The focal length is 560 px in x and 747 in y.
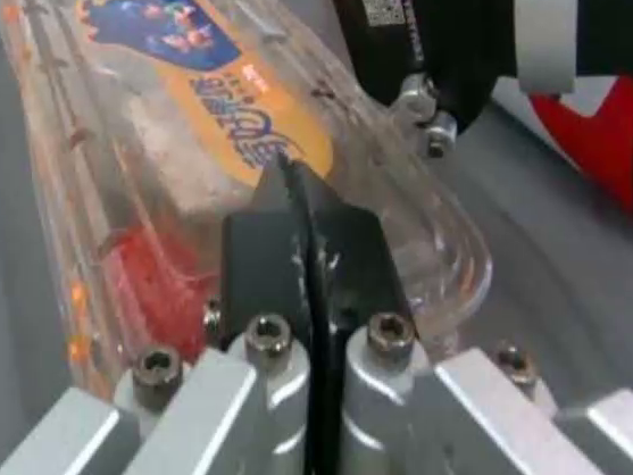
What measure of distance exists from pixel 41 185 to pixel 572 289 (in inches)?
7.78

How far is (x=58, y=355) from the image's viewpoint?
5.55 inches

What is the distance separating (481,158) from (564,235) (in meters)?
0.05

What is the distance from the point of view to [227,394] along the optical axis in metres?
0.08

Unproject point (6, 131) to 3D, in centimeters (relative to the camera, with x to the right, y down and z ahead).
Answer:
(-11.4, -2.9, 19.0)

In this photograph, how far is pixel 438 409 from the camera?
87mm

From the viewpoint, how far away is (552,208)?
0.26 meters

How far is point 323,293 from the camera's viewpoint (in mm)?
109

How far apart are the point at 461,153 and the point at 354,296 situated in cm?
18.1

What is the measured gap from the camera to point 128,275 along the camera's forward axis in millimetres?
155

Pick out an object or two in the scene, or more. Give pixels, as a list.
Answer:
- clear clamshell tray [196,116]

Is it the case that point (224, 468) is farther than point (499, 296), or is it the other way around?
point (499, 296)

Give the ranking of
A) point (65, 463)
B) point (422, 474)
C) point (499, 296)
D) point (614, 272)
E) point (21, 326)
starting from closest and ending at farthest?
point (65, 463) → point (422, 474) → point (21, 326) → point (499, 296) → point (614, 272)

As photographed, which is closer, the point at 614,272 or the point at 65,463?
the point at 65,463

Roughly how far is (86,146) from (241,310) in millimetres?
109

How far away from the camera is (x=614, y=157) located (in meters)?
0.27

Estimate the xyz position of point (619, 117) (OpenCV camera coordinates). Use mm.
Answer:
(133, -40, 263)

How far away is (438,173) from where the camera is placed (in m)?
0.25
